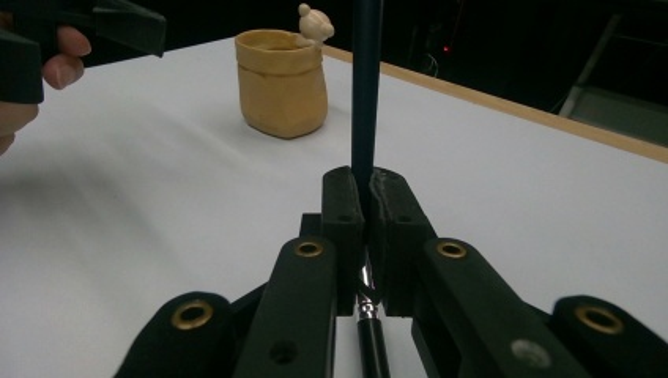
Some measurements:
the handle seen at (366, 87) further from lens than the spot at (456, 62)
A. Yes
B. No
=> B
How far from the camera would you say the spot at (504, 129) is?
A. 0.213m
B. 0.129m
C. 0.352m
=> C
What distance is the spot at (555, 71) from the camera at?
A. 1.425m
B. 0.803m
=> A
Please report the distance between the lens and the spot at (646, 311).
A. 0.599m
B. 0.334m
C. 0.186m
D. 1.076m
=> C
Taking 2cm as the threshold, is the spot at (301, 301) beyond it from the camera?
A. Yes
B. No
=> A
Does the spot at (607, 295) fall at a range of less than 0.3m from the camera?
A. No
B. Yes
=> B
